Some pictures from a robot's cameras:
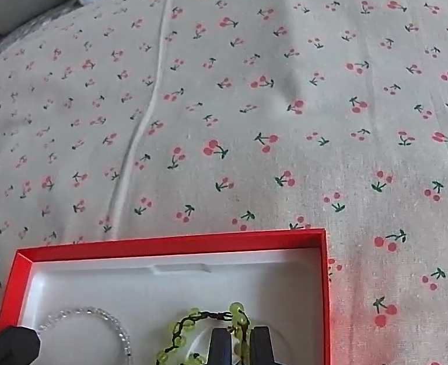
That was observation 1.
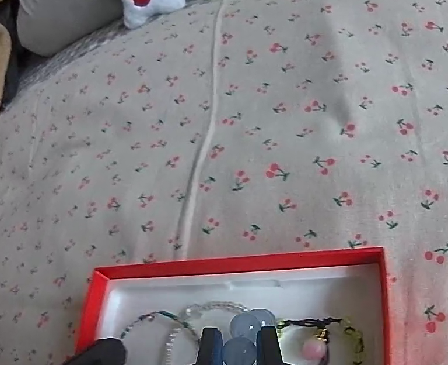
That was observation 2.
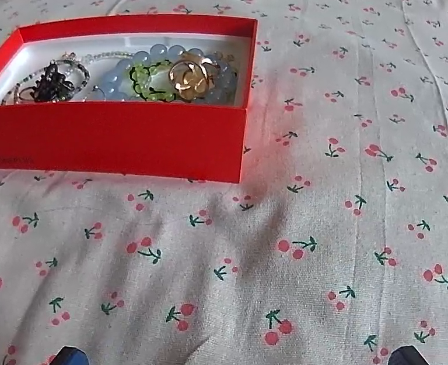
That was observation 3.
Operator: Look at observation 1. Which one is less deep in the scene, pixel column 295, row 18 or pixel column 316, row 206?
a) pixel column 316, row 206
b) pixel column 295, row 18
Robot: a) pixel column 316, row 206
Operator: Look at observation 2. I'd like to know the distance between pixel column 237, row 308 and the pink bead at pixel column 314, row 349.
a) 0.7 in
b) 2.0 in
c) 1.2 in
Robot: b) 2.0 in
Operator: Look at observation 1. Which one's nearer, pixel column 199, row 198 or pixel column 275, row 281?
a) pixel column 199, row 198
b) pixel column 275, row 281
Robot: b) pixel column 275, row 281
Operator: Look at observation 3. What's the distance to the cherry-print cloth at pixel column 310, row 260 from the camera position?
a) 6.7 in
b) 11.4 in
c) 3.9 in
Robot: a) 6.7 in
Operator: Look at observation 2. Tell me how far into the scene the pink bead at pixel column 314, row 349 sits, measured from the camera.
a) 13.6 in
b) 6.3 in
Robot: b) 6.3 in
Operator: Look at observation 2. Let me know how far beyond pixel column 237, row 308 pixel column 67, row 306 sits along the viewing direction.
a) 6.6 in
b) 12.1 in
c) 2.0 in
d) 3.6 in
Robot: d) 3.6 in
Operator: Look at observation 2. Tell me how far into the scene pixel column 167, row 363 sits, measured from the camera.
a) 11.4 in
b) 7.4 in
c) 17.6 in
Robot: b) 7.4 in
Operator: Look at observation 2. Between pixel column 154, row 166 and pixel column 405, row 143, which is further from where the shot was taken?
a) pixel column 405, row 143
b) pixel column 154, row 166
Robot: b) pixel column 154, row 166
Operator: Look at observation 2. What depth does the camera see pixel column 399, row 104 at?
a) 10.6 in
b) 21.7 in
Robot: a) 10.6 in
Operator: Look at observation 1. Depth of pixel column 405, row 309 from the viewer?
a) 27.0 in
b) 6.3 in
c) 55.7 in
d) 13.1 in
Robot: b) 6.3 in
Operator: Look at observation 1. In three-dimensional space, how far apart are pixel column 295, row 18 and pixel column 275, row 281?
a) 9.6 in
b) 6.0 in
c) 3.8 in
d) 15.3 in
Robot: a) 9.6 in
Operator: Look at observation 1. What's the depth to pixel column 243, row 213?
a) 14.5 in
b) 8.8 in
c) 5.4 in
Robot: b) 8.8 in
